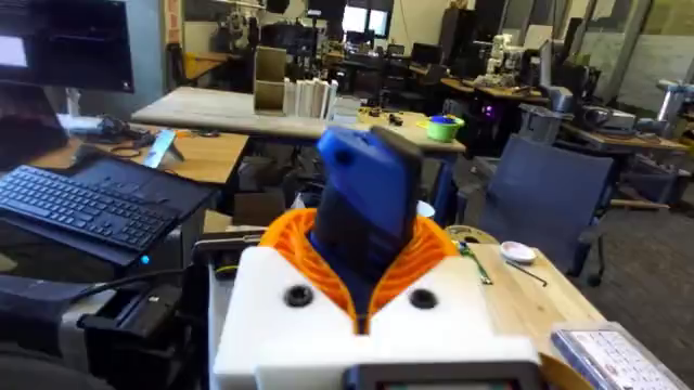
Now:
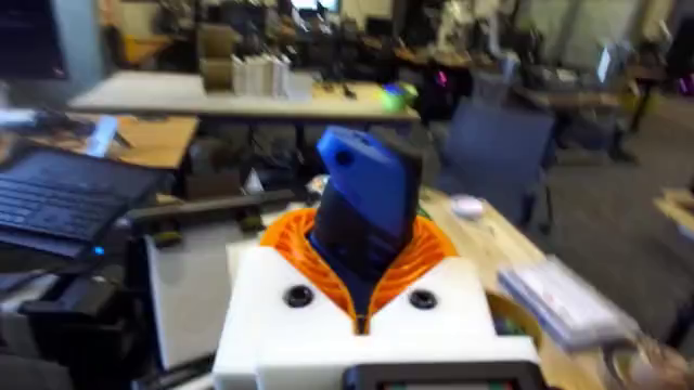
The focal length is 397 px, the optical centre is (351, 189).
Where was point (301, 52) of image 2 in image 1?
[349, 76]
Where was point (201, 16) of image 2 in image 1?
[255, 37]
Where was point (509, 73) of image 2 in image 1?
[560, 108]
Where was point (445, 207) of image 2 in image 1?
[493, 251]
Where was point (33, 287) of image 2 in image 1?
[93, 301]
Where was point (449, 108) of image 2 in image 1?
[497, 144]
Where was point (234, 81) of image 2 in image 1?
[284, 101]
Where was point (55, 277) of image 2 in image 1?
[115, 293]
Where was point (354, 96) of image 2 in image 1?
[398, 122]
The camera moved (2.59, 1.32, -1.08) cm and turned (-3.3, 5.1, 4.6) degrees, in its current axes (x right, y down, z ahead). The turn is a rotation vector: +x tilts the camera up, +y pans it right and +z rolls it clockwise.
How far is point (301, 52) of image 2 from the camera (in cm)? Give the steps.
In image 1: (349, 76)
Lens distortion: small
With the camera's turn undone = (349, 76) rotated by (3.3, -5.1, -4.6) degrees = (303, 52)
Shift in x = 303 - 301 = 2 px, too small to triangulate
Depth by eye ≈ 413.6 cm
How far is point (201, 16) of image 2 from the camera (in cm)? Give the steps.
In image 1: (255, 37)
Lens distortion: small
With the camera's turn undone = (255, 37) rotated by (3.3, -5.1, -4.6) degrees = (200, 16)
Shift in x = 200 - 201 = -1 px, too small to triangulate
Depth by eye ≈ 391.8 cm
